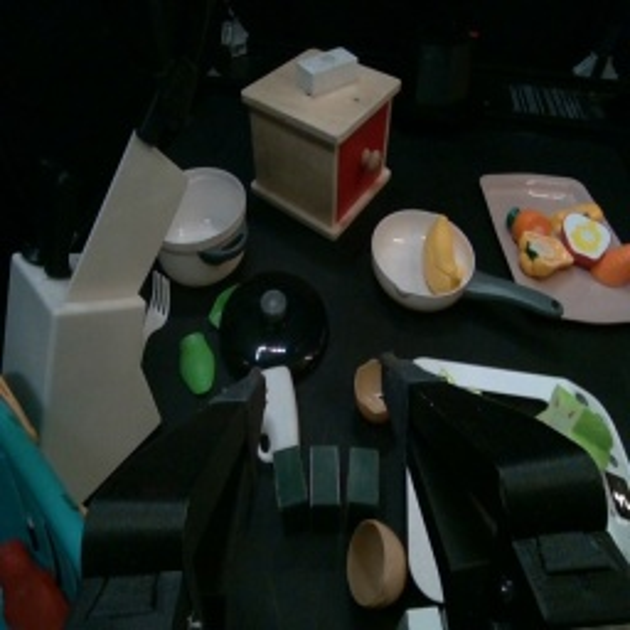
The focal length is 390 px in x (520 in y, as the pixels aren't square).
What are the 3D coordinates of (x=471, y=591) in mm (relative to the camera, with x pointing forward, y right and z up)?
(98, 40, -53)

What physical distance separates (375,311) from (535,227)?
8.30 inches

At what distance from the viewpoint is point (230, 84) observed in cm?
70.2

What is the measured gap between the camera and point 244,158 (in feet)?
1.901

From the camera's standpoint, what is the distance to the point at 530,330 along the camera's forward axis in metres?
0.396

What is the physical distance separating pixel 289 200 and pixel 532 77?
577 millimetres

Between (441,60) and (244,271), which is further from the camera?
(441,60)

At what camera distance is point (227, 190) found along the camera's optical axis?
45.5 centimetres

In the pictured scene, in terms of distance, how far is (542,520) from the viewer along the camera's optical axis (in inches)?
2.79

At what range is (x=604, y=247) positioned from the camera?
0.432m

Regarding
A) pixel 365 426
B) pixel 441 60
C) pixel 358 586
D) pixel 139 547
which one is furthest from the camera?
pixel 441 60

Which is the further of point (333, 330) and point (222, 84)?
point (222, 84)

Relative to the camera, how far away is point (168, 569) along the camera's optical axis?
0.069 metres

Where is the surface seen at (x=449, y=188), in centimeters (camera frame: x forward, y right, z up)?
(54.1, 18.7, 13.7)

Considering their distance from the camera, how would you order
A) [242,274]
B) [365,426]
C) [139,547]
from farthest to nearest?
[242,274] → [365,426] → [139,547]

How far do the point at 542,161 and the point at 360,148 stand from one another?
319 mm

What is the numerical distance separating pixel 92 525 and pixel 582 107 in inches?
33.98

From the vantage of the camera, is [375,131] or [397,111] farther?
[397,111]

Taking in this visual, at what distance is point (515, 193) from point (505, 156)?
0.079 meters

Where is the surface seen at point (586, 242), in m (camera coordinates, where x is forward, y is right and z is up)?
(0.436, 0.309, 0.065)

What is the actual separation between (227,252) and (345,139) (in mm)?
157

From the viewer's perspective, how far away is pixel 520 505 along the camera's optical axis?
2.79 inches

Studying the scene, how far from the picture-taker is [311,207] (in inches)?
18.71
